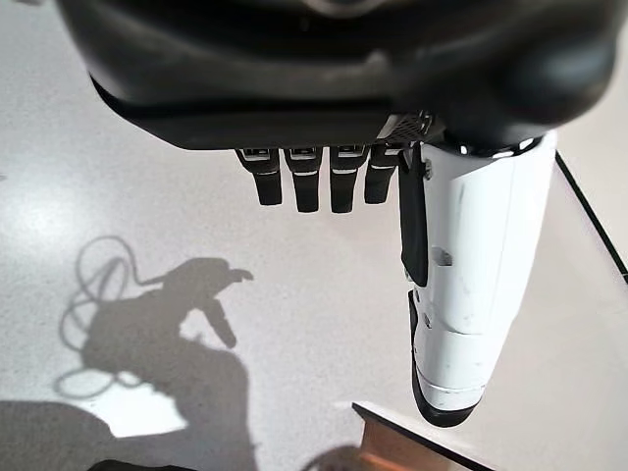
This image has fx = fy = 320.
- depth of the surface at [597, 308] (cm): 102
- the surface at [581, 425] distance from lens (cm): 81
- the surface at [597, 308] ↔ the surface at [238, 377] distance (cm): 114
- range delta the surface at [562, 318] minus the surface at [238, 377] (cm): 41
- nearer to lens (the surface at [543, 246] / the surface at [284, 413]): surface at [284, 413]
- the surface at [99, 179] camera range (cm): 54
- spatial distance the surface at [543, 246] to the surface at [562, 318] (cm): 22
